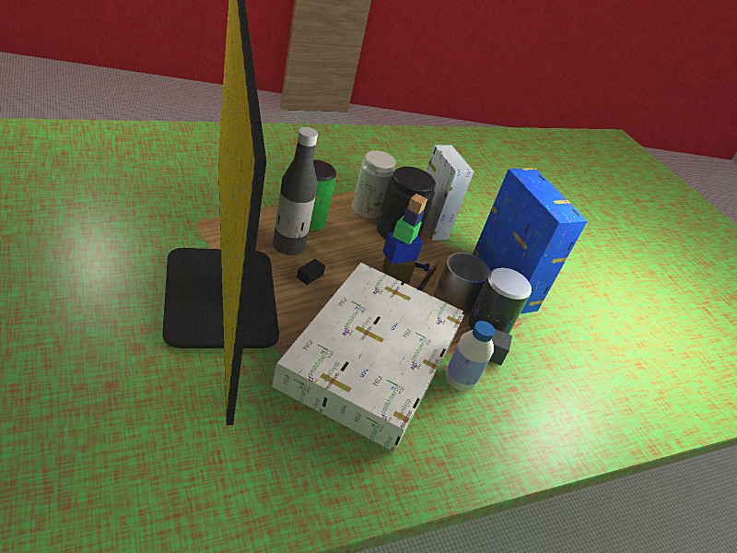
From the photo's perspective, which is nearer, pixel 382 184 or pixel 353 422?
pixel 353 422

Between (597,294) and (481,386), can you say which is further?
(597,294)

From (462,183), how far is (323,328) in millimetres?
422

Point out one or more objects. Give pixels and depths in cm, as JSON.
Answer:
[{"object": "bottle", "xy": [471, 357], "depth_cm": 90.6}, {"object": "block", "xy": [405, 231], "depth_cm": 104.4}, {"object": "cube", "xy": [417, 204], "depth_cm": 101.9}, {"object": "can", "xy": [501, 300], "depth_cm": 98.5}]

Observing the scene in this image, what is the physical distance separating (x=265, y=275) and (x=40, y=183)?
0.449 meters

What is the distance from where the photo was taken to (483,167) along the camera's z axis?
1.513m

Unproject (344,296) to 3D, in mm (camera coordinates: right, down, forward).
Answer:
(-39, 31, 977)

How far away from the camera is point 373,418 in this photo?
822 mm

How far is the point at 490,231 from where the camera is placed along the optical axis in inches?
45.02

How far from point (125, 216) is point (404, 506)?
0.689 m

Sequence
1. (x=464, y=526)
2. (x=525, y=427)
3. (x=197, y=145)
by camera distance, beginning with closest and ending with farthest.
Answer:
(x=525, y=427) < (x=197, y=145) < (x=464, y=526)

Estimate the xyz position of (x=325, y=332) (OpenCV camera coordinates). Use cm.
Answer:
(-6.3, 8.2, 91.0)

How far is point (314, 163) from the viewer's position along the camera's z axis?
1121mm

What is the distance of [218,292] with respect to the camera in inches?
38.69

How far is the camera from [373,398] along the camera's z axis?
837mm

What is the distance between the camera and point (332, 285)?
42.10 inches

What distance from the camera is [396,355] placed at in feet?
2.972

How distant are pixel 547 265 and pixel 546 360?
0.160 m
